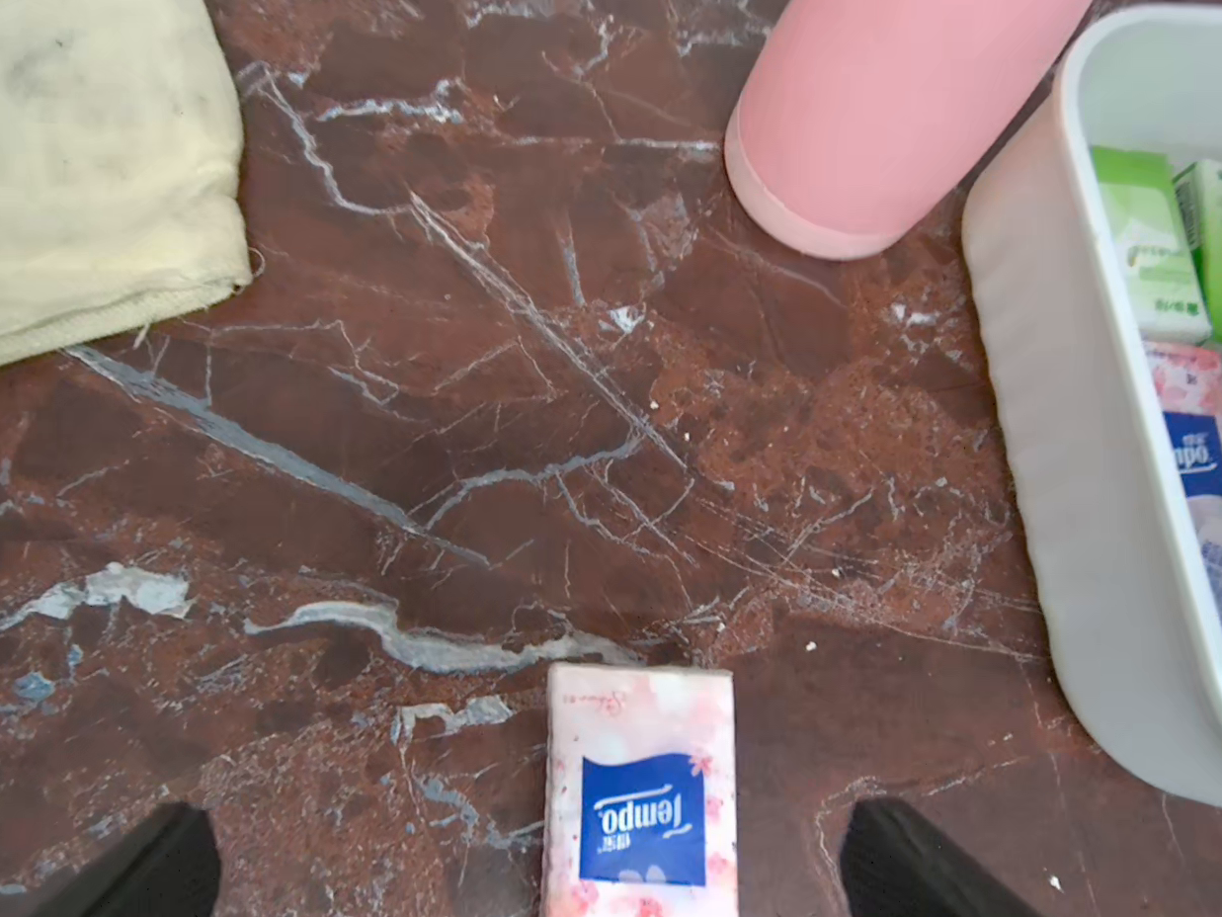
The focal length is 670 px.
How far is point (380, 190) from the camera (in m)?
0.25
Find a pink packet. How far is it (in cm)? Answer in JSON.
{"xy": [640, 769], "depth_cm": 17.7}
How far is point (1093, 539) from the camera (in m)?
0.20
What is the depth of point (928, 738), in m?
0.22
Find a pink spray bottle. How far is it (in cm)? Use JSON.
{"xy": [917, 40], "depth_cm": 18.1}
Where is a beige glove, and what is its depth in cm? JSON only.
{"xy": [21, 89], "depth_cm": 23.9}
